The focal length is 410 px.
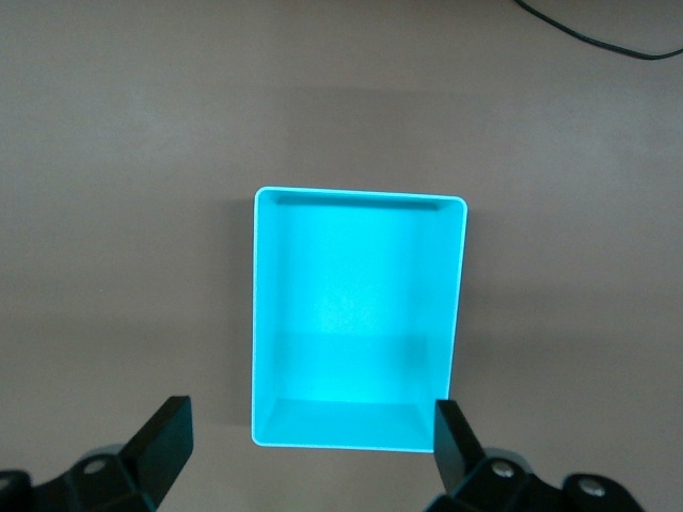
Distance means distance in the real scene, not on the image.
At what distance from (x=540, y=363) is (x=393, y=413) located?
8.34 inches

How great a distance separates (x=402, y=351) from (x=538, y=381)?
19.3cm

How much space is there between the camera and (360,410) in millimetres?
553

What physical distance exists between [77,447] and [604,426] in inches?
29.30

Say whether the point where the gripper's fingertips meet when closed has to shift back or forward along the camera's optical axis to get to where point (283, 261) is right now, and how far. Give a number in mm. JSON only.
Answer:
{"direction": "forward", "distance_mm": 369}

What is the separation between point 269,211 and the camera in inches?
19.28

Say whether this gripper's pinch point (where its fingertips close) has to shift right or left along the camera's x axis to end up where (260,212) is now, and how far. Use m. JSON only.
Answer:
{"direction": "left", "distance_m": 0.081}

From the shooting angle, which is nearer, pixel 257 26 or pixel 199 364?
pixel 257 26

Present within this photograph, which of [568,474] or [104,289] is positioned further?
[568,474]

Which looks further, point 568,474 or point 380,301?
point 568,474

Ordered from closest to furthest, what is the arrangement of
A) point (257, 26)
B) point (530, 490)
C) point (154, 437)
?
point (530, 490) < point (154, 437) < point (257, 26)

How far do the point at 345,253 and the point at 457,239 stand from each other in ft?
0.483

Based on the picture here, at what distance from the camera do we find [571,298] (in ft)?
1.783

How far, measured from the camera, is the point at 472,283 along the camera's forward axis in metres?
0.542

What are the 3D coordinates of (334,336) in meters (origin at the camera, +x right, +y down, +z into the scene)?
(-0.013, 0.106, 0.554)

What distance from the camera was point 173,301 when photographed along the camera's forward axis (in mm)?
545

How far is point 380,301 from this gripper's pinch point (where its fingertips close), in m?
0.386

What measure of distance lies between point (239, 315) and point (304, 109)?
27.8 cm

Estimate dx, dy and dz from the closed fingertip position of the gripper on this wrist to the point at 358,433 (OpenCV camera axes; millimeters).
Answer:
(28, 158, 345)

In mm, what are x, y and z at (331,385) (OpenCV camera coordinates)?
(-18, 175, 566)

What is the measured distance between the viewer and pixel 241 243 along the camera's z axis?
53.4cm

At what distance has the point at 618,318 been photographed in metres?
0.548

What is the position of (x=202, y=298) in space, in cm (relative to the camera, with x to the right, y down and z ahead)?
(-18.8, 5.4, 54.5)

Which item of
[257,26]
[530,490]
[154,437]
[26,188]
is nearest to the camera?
[530,490]

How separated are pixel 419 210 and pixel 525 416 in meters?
0.326

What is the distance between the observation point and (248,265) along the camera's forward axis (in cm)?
53.9

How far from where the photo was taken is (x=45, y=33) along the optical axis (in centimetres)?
49.1
